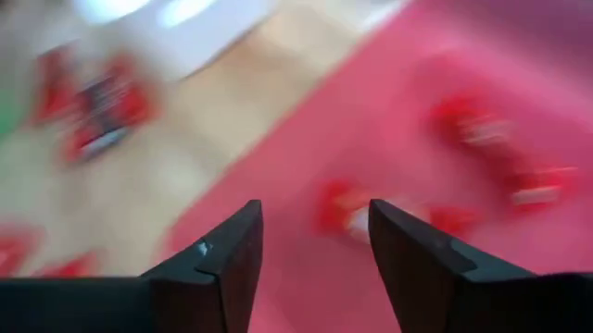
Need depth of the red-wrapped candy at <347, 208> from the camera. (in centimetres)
20.1 centimetres from the camera.
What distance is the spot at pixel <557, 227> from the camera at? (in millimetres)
Its depth is about 174 millimetres.
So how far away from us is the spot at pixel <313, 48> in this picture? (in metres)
Around 0.266 metres.
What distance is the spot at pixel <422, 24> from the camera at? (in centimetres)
I'd estimate 24.6 centimetres.
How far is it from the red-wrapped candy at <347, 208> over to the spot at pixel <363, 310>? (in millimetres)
About 63 millimetres, straight-line.
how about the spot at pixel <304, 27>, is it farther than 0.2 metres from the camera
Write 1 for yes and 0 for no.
1
